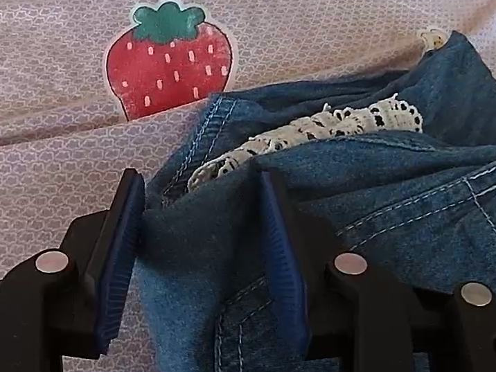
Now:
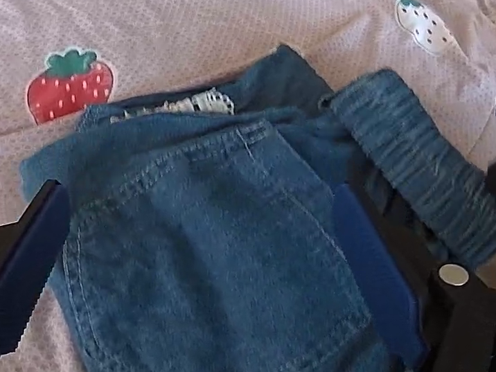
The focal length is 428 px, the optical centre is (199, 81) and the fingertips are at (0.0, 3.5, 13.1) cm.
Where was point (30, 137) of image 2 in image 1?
[117, 139]
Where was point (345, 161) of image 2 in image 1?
out of view
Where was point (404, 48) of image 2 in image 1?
out of view
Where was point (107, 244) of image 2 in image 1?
[289, 358]
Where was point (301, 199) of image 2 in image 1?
out of view
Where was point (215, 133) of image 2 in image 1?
[428, 177]
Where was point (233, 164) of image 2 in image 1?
[463, 231]
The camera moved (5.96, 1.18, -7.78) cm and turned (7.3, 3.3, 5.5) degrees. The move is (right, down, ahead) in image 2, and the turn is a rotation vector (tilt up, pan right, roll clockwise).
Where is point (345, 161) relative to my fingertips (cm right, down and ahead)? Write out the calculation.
Match in image 1: out of view, so can't triangulate
Depth by eye ≈ 16.7 cm
Right of the camera ≈ 6.0 cm
Down from the camera ≈ 3.3 cm
From the fingertips = (right, down, depth) - fingertips = (6.0, 3.3, 16.7) - (0.0, 3.5, 13.1) = (6.0, -0.2, 3.6) cm
Would the fingertips close on that exact spot? no
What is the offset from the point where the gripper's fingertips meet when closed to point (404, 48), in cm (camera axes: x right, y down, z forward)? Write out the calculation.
Match in image 1: out of view, so can't triangulate
Depth by eye ≈ 32.1 cm
Right of the camera ≈ 16.9 cm
Down from the camera ≈ -2.7 cm
From the fingertips = (right, down, depth) - fingertips = (16.9, -2.7, 32.1) - (0.0, 3.5, 13.1) = (16.9, -6.2, 19.0) cm
Would the fingertips close on that exact spot? no
